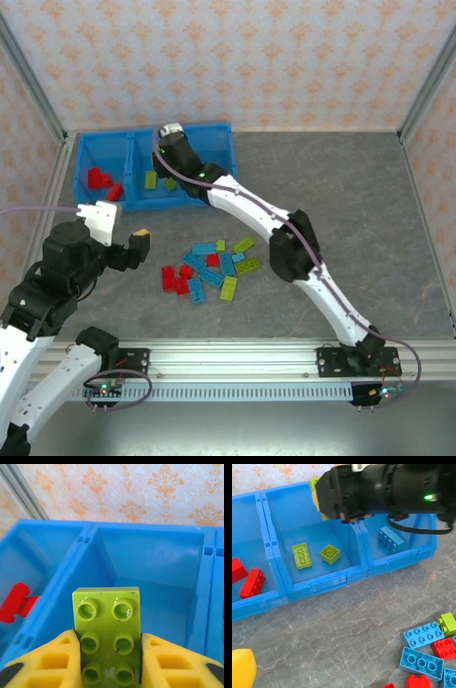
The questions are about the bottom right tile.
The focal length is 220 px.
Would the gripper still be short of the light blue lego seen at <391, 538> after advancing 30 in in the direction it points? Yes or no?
No.

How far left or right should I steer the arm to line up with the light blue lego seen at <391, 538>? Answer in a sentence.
To line the gripper up with the light blue lego seen at <391, 538>, it needs to move 8 cm to the right.

